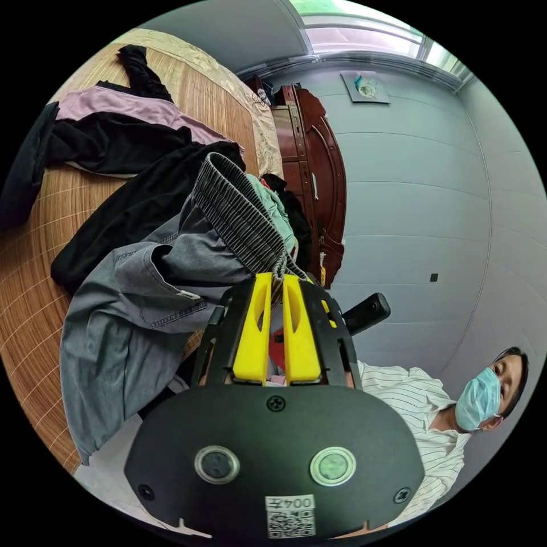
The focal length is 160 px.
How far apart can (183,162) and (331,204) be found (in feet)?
5.65

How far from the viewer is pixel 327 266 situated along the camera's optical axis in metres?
1.96

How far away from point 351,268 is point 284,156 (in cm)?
162.1

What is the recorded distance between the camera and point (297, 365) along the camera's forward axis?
0.214 feet

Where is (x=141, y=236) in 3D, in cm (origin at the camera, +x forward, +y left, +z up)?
(38.9, 42.7, 13.2)

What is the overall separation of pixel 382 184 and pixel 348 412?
7.420ft

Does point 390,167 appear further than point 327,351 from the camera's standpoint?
Yes

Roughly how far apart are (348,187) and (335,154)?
454 millimetres

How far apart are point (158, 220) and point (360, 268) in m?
2.14

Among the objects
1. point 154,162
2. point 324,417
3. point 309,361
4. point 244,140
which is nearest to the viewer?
point 324,417

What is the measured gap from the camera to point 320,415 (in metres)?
0.04

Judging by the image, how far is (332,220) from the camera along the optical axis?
1820 mm

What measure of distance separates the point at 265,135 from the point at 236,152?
98.3 centimetres

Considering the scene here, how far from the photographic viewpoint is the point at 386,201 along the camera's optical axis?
1.56 m

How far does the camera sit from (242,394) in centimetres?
4.8

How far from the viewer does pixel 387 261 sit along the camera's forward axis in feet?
5.86

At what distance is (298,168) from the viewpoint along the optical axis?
1.57 metres

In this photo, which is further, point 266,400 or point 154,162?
point 154,162

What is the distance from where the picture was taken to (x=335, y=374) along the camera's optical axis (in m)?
0.06

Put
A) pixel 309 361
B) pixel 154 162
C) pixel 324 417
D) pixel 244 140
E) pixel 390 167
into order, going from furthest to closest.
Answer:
pixel 390 167, pixel 244 140, pixel 154 162, pixel 309 361, pixel 324 417

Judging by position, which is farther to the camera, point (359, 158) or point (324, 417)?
point (359, 158)

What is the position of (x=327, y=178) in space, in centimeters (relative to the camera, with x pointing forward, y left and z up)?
(166.7, -62.1, 120.6)

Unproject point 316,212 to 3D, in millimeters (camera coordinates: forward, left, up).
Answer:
(1680, -448, 742)
